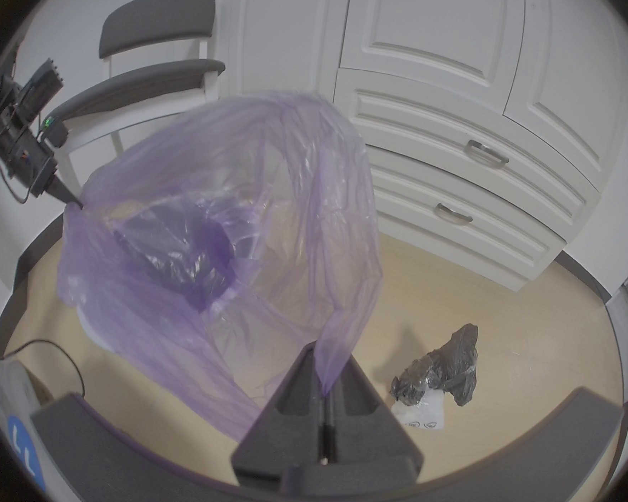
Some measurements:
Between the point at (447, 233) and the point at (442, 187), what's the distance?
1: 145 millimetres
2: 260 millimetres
1: 145 millimetres

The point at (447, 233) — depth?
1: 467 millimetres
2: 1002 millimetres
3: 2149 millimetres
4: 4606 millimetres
1: 467 millimetres

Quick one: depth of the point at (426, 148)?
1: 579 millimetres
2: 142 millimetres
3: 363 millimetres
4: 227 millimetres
3: 363 millimetres

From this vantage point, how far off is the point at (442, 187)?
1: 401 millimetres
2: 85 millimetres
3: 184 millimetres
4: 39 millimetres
1: 401 millimetres

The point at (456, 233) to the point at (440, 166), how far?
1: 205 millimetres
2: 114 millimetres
1: 205 millimetres

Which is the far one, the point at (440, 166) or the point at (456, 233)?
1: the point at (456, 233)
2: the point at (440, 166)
1: the point at (456, 233)

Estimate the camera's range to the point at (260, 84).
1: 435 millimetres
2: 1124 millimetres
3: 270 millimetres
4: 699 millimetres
1: 435 millimetres

